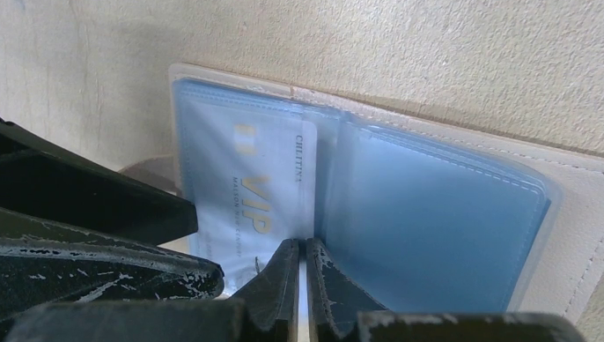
In the depth comparison of the point at x=402, y=308 and the point at x=563, y=203, the closer one is the point at x=563, y=203.
For the point at x=488, y=28 versus the point at x=64, y=55, the deeper object is the point at x=64, y=55.
Measured from the camera, the point at x=55, y=58 is 8.0 inches away.
Relative to the camera, the point at x=415, y=182 sits at a depth of 4.5 inches.
The z-distance from the camera to the point at x=314, y=231 is 5.5 inches.
The distance of the point at x=488, y=28 from the point at x=55, y=58 is about 8.1 inches.
A straight line from the point at x=402, y=308 to the point at x=314, y=231 would be 1.6 inches long.
